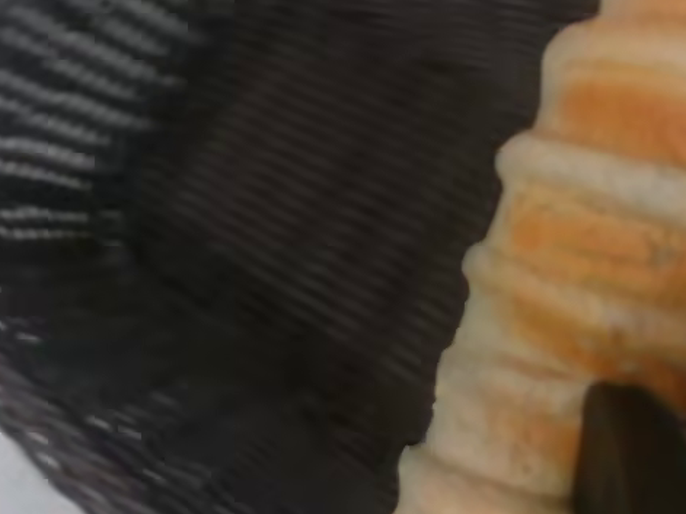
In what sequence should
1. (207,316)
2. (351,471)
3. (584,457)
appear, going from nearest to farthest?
(584,457)
(351,471)
(207,316)

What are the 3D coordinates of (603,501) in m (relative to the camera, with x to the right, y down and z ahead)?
(0.032, 0.030, 0.111)

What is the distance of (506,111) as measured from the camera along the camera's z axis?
0.32 meters

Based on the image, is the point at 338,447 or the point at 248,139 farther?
the point at 248,139

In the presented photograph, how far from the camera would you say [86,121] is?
1.193ft

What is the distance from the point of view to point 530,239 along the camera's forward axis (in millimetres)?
135

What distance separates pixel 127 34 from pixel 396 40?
0.11 m

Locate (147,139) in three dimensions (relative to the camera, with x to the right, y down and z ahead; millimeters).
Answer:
(-82, -50, 371)

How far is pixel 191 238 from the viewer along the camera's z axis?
1.165 feet

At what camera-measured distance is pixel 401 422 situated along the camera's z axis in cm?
31.3

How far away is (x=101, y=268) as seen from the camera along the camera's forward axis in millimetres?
361

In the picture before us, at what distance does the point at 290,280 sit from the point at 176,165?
0.240 ft

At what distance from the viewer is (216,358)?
0.34 metres

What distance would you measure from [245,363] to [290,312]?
0.085 feet

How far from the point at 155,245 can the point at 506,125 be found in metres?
0.15

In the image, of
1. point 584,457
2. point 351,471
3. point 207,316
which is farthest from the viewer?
point 207,316

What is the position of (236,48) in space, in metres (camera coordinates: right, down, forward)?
(-0.044, -0.086, 0.361)

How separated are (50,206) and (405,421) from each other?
0.566ft

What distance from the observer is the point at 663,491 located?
0.10 metres

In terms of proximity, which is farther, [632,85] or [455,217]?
[455,217]

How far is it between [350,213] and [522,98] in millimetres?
75

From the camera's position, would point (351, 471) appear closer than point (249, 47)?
Yes

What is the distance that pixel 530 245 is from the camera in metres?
0.14
